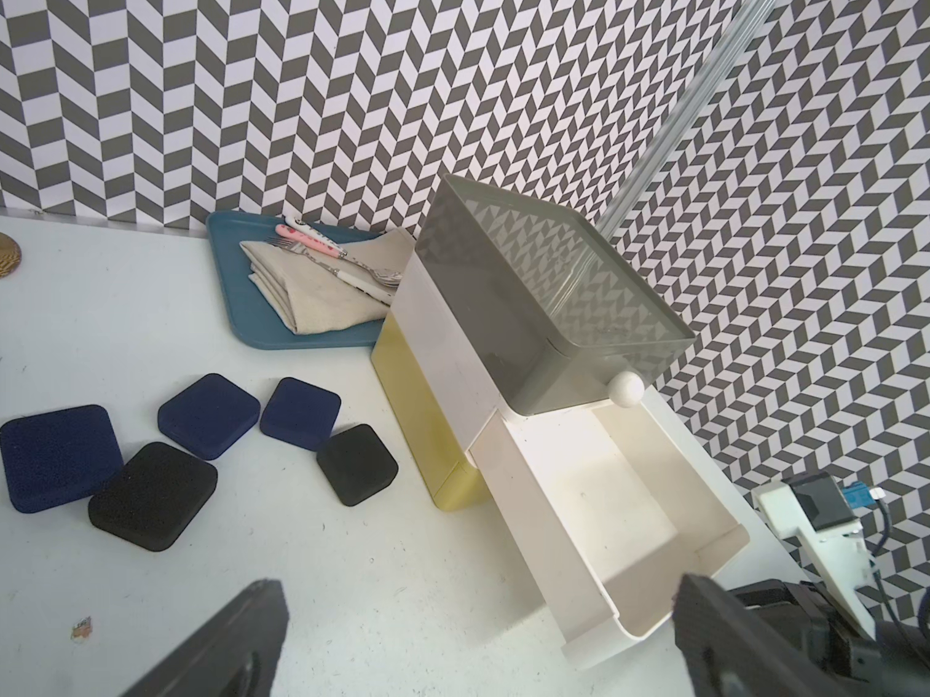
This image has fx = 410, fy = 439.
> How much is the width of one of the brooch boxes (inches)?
Something like 2.4 inches.
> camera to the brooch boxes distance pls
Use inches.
About 11.5 inches from the camera.
